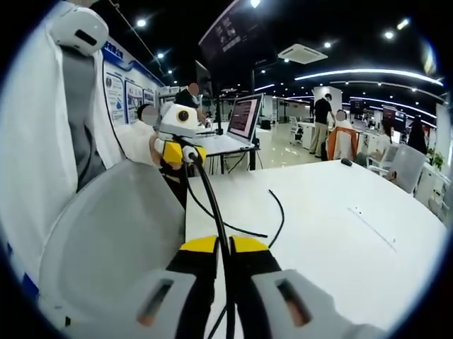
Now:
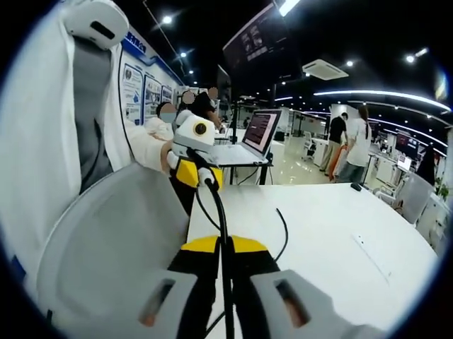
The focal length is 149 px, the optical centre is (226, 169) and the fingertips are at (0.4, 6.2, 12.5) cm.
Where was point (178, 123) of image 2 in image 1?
[162, 114]
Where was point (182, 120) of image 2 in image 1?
[166, 110]
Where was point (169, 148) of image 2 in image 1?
[156, 137]
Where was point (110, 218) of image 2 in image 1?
[107, 214]
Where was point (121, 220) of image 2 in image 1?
[118, 215]
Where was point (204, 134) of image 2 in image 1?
[187, 120]
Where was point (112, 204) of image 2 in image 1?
[108, 200]
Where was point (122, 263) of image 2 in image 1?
[121, 259]
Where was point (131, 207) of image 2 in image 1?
[126, 202]
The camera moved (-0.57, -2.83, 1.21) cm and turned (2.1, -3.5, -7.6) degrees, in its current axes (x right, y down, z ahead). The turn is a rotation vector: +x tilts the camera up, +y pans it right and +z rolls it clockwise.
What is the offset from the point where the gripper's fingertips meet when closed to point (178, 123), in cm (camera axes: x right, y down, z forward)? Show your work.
Same point in image 1: (162, 114)
Lens distortion: too large to triangulate
Depth by eye: about 27.5 cm
Right of the camera: about -9.4 cm
Down from the camera: about -9.3 cm
Offset = (right, down, depth) - fingertips = (-9.4, -9.3, 27.5) - (0.4, 6.2, 12.5) = (-9.8, -15.5, 15.0) cm
If I closed now, would that point be between the fingertips? no
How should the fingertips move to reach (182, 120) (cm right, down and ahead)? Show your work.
Same point in image 1: (166, 110)
Lens distortion: too large to triangulate
Depth by eye: about 27.3 cm
Right of the camera: about -8.5 cm
Down from the camera: about -9.7 cm
Offset = (right, down, depth) - fingertips = (-8.5, -9.7, 27.3) - (0.4, 6.2, 12.5) = (-8.9, -15.9, 14.8) cm
If I closed now, would that point be between the fingertips? no
